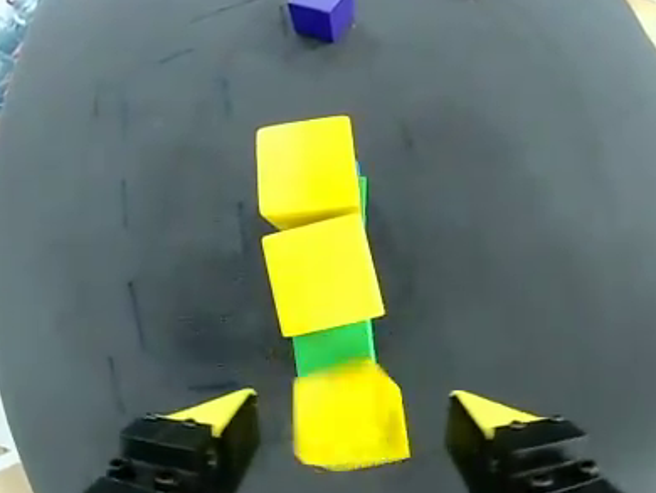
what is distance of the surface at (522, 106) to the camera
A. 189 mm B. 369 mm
A
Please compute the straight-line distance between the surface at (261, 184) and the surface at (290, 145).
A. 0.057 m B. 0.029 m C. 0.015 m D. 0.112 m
C
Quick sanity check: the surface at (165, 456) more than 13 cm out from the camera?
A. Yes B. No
B
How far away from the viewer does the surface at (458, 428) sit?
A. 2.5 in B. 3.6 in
B
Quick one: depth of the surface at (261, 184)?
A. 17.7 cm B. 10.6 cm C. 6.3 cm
B
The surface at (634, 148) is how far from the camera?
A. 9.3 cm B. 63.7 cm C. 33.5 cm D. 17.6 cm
D
